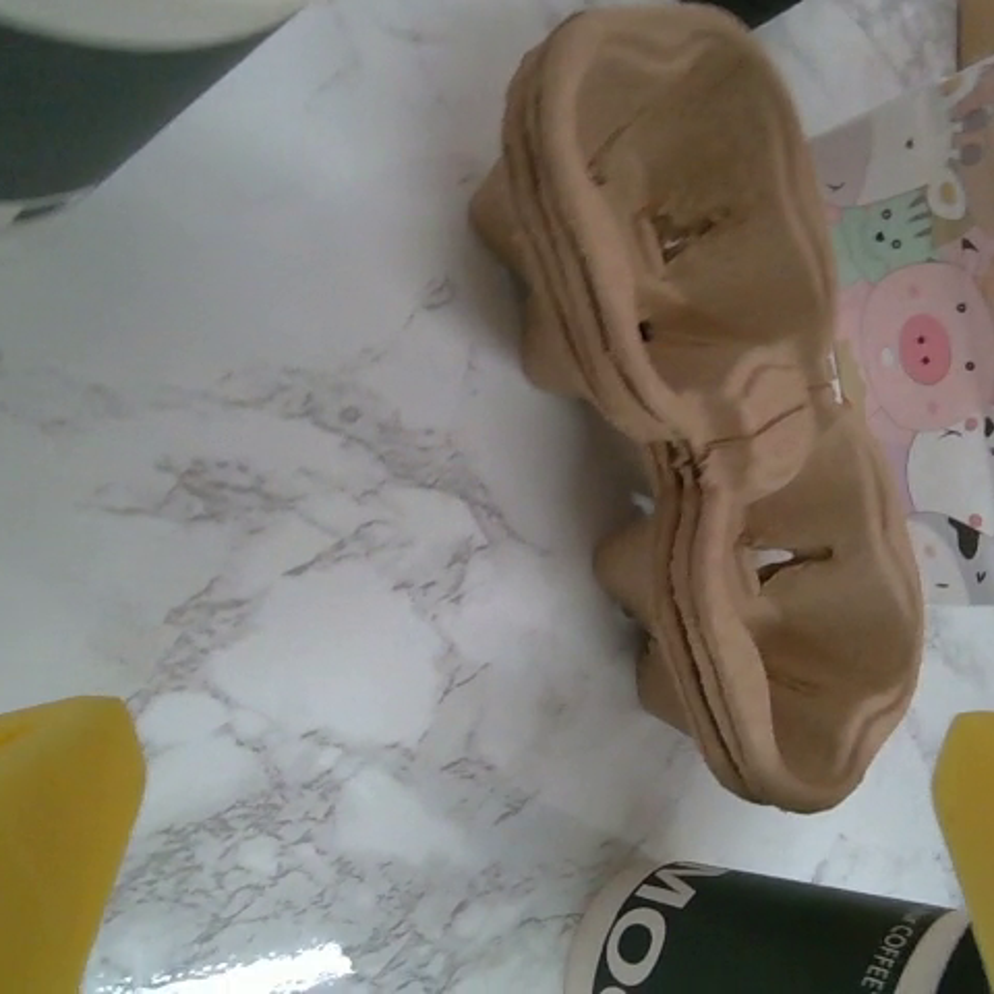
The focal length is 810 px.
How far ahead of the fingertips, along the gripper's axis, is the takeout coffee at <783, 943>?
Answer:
Approximately 4.5 centimetres.
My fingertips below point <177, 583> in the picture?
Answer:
Yep.
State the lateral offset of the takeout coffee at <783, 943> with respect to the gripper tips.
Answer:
Right: 5.8 centimetres.
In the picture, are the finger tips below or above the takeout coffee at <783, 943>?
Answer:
Above.
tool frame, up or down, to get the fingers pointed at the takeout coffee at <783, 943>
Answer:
Down.
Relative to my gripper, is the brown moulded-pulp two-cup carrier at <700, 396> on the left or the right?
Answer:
Right.
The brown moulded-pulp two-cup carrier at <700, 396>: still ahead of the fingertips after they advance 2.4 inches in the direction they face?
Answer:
Yep.
